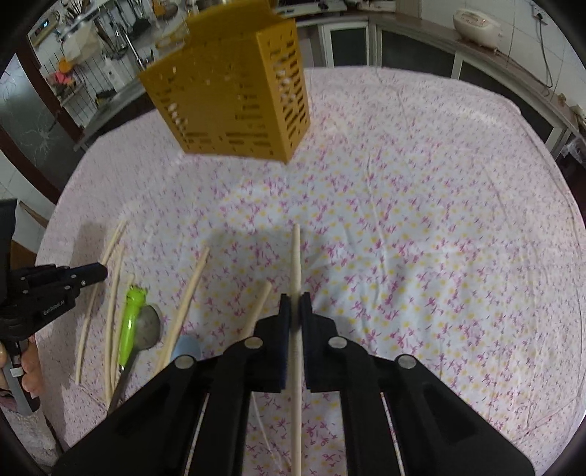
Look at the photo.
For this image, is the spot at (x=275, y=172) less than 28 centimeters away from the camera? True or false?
true

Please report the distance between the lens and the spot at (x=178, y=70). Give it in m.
0.136 meters.

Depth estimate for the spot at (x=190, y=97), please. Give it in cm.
Close to 16.6 centimeters.

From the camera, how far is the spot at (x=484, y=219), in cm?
14.8 centimeters.

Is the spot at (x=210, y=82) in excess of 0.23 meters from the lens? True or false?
false

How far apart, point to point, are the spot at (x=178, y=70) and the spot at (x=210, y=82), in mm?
Estimated: 37 millimeters.

